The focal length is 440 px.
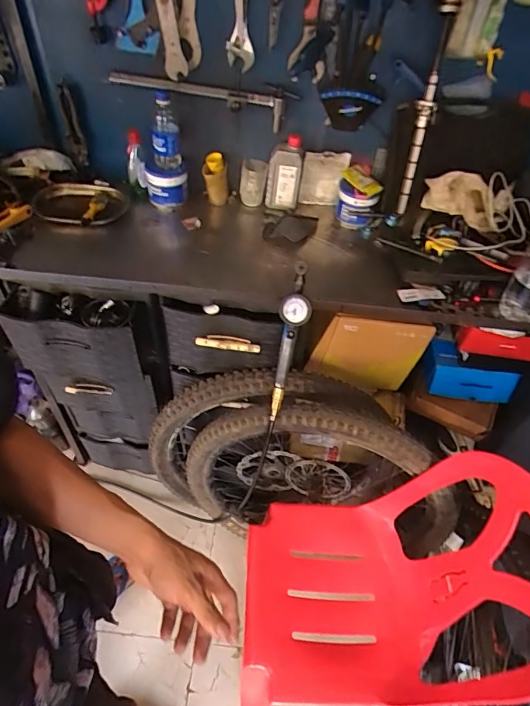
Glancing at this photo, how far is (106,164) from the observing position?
109.9 cm

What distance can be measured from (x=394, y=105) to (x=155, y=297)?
653mm

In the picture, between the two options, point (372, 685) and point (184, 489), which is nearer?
point (372, 685)

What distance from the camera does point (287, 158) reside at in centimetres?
105.3

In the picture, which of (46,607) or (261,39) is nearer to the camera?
(46,607)

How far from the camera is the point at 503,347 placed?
1044 mm

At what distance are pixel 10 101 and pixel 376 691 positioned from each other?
57.66 inches

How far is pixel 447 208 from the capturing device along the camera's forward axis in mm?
1008

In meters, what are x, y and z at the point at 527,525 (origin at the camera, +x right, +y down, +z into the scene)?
(0.581, 0.381, 0.977)

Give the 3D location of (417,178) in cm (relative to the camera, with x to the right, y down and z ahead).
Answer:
(34.6, -39.5, 100.4)

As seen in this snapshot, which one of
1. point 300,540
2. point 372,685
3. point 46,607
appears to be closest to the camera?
point 46,607

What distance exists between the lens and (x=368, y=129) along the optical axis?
99.7 cm

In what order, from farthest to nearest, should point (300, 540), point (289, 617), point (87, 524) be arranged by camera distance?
point (300, 540), point (289, 617), point (87, 524)

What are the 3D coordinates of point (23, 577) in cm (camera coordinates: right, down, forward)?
(-19.3, 18.0, 35.3)

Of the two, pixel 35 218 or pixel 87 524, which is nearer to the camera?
pixel 87 524

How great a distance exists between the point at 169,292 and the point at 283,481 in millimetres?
625

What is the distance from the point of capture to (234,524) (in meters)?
1.31

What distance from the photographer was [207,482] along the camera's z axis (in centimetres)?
118.0

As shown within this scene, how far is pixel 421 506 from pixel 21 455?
3.099 feet

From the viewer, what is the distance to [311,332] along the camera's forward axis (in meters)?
1.06

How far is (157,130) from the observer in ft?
3.30

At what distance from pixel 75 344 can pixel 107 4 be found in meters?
0.68

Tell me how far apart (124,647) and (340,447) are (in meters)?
0.80
